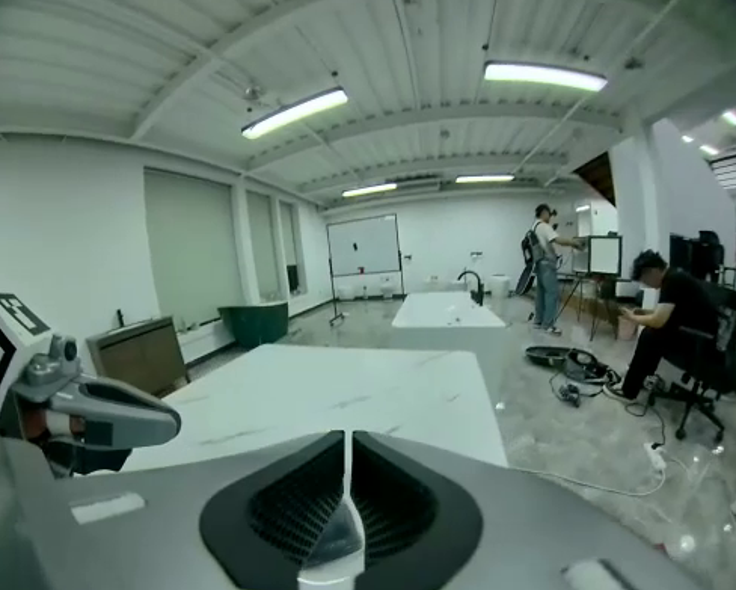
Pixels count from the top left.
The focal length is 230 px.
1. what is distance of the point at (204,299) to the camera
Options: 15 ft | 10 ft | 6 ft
10 ft
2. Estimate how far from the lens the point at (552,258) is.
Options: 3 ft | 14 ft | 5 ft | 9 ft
9 ft
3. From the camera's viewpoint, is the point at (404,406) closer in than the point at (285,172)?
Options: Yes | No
Yes
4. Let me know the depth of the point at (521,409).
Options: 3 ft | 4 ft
4 ft
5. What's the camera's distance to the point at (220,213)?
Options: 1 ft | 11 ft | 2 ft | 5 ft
11 ft
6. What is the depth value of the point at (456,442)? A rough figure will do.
1 ft
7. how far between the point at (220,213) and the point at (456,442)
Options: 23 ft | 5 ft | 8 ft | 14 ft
14 ft
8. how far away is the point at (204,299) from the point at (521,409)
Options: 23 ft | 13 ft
13 ft
